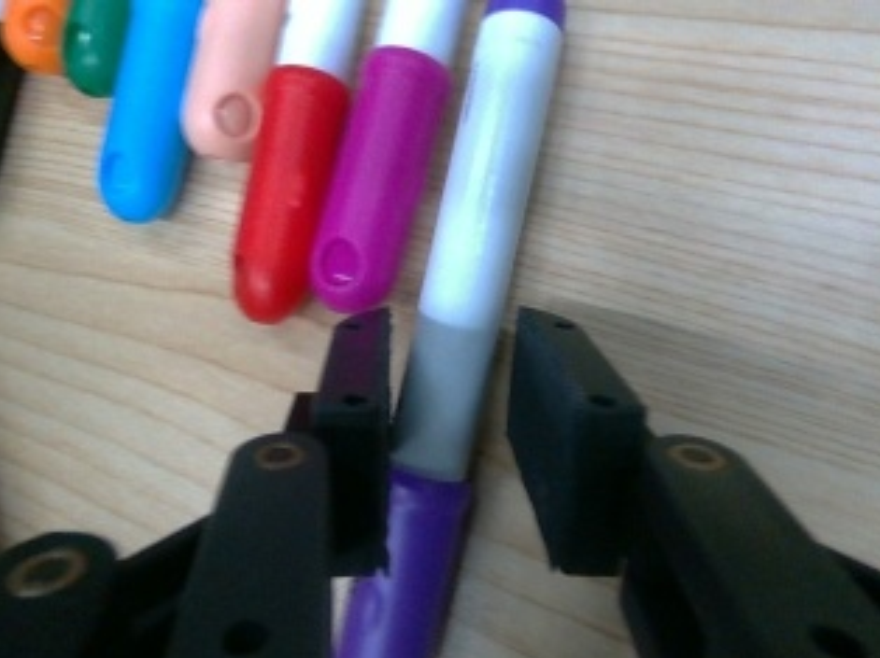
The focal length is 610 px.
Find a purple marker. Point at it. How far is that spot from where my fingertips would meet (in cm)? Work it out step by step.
Where the fingertips would meet: pixel (439, 370), depth: about 11.2 cm
Purple marker: pixel (472, 264), depth: about 10.4 cm
Forward = object depth - fingertip depth = 10.4 - 11.2 = -0.8 cm
Right of the fingertips: about 0.5 cm
Down from the fingertips: about -1.9 cm
Total distance = sqrt(forward^2 + right^2 + down^2) = sqrt((-0.8)^2 + 0.5^2 + (-1.9)^2) = 2.1 cm
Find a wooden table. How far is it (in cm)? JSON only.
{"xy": [780, 180], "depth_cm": 10.4}
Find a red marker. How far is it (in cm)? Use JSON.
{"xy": [290, 180], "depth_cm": 11.1}
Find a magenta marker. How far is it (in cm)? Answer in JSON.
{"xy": [374, 180], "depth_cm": 10.6}
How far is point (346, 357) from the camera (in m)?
0.083
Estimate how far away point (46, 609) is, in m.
0.053
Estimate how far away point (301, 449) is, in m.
0.071
